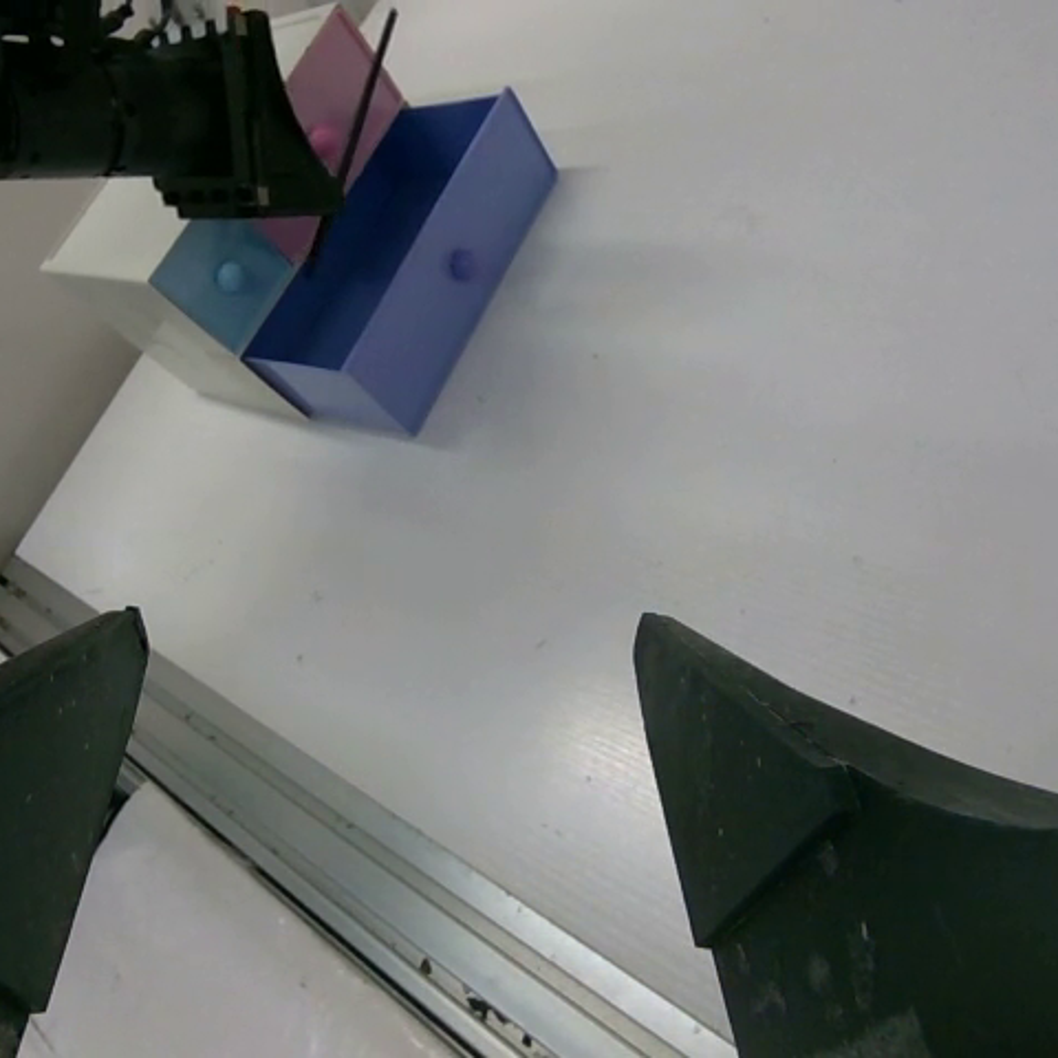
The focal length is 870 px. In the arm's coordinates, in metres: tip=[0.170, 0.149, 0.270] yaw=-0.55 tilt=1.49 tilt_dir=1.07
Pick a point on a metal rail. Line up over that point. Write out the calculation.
Metal rail: pixel (490, 970)
Spot straight below the gripper: (784, 895)
Error right in the image ≈ -0.132 m
Error up in the image ≈ -0.016 m
Image right, in the arm's axes = (cos(yaw), sin(yaw)) = (cos(-0.55), sin(-0.55)) = (0.853, -0.523)
Image up, in the arm's axes = (-sin(yaw), cos(yaw)) = (0.523, 0.853)
Move = error right × image right + error up × image up = -0.132 × (0.853, -0.523) + (-0.016) × (0.523, 0.853) = (-0.121, 0.055) m
Goal = tip + move = (0.170, 0.149) + (-0.121, 0.055) = (0.049, 0.204) m
Distance to move = √((-0.121)² + 0.055²) = 0.133 m
Already lined up (within 0.02 m)? 0.133 ≥ 0.02, so no
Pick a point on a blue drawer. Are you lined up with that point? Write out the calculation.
Blue drawer: pixel (366, 331)
Spot straight below the gripper: (784, 895)
Error right in the image ≈ -0.146 m
Error up in the image ≈ 0.313 m
Image right, in the arm's axes = (cos(yaw), sin(yaw)) = (cos(-0.55), sin(-0.55)) = (0.853, -0.523)
Image up, in the arm's axes = (-sin(yaw), cos(yaw)) = (0.523, 0.853)
Move = error right × image right + error up × image up = -0.146 × (0.853, -0.523) + 0.313 × (0.523, 0.853) = (0.039, 0.343) m
Goal = tip + move = (0.170, 0.149) + (0.039, 0.343) = (0.209, 0.492) m
Distance to move = √(0.039² + 0.343²) = 0.345 m
Lined up (within 0.02 m)? 0.345 ≥ 0.02, so no
